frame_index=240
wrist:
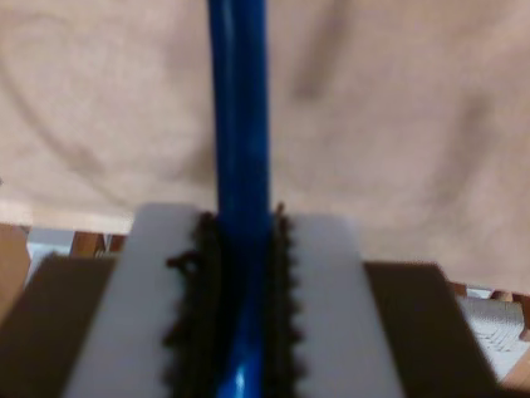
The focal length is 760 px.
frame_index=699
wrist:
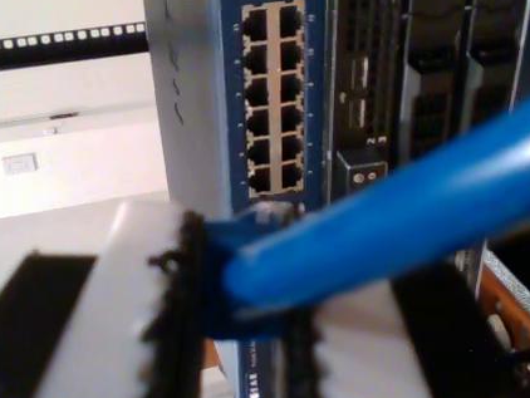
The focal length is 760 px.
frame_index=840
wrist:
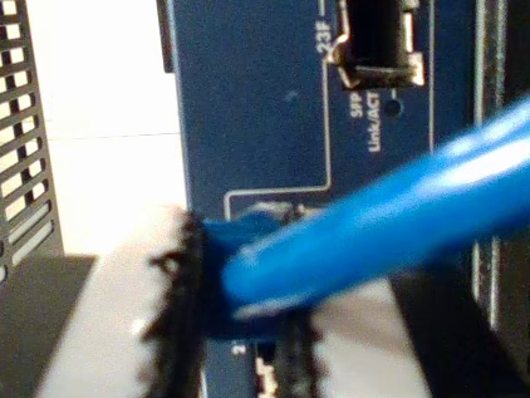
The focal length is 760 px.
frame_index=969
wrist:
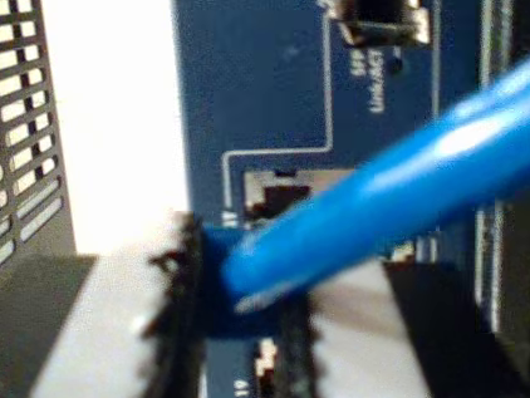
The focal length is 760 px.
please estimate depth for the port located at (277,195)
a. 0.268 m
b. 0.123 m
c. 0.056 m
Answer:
b
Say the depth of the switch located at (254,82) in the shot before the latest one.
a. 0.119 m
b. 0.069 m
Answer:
a
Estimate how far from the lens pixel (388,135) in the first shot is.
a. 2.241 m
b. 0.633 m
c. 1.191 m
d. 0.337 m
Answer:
d
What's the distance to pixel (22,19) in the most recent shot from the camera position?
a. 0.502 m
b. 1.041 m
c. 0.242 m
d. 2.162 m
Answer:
a
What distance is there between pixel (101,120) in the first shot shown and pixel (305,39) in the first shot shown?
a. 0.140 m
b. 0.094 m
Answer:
b
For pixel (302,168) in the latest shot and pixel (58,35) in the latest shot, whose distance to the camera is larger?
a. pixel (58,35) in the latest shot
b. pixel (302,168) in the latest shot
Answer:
a
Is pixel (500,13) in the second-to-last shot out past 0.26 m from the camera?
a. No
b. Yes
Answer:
a
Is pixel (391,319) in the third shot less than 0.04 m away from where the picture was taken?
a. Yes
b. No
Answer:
b
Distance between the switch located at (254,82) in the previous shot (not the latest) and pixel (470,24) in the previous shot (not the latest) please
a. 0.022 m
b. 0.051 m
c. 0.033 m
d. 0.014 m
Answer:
c
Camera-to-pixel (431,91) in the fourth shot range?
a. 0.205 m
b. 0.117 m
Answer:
b
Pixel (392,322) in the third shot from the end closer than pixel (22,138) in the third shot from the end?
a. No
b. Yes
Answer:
b
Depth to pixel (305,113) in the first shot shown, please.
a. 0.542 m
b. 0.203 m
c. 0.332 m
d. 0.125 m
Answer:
c
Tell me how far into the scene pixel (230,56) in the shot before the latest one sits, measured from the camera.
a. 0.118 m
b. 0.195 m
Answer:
a
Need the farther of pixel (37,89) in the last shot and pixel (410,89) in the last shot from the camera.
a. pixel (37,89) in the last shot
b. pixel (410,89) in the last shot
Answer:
a
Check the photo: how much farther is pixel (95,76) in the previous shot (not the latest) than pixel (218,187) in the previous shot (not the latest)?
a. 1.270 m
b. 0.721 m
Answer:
b
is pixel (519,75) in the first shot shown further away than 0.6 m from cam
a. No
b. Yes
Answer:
a
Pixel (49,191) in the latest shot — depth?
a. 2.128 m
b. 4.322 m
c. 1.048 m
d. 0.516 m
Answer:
d
